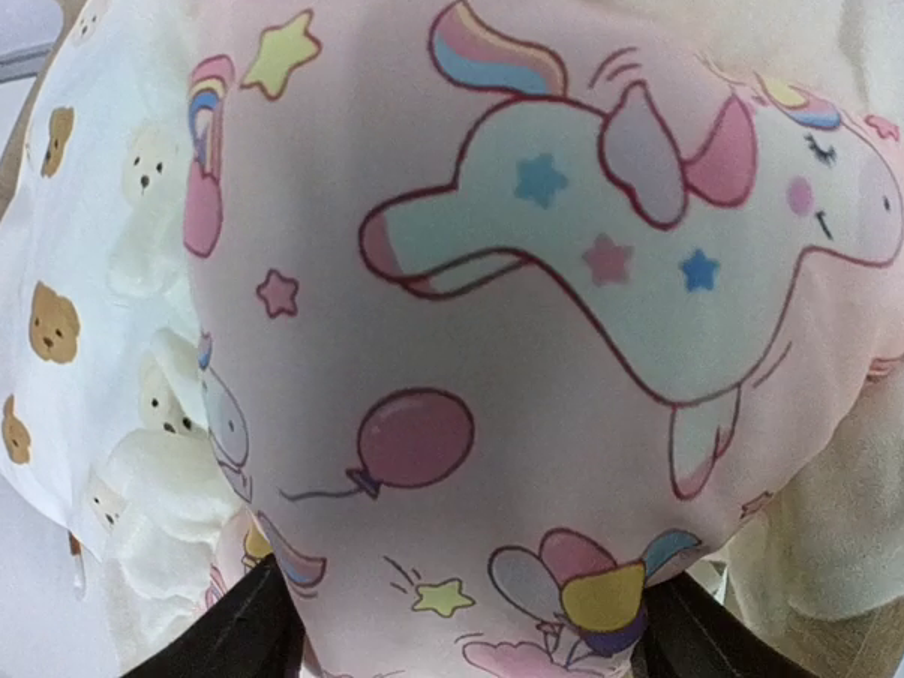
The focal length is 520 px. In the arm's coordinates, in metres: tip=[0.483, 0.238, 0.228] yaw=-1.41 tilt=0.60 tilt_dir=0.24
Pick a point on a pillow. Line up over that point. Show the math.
Pillow: pixel (525, 302)
Where the gripper would land: (466, 581)
Error right in the image: about 0.010 m
Error up in the image: about 0.050 m
Image right, in the arm's axes = (cos(yaw), sin(yaw)) = (cos(-1.41), sin(-1.41)) = (0.160, -0.987)
Image up, in the arm's axes = (-sin(yaw), cos(yaw)) = (0.987, 0.160)
Move = error right * image right + error up * image up = 0.010 * (0.160, -0.987) + 0.050 * (0.987, 0.160) = (0.051, -0.002) m
Target = tip + move = (0.483, 0.238) + (0.051, -0.002) = (0.534, 0.236) m
Distance to move = sqrt(0.051^2 + (-0.002)^2) = 0.051 m
Lined up before moving (within 0.02 m)? 0.051 >= 0.02, so no
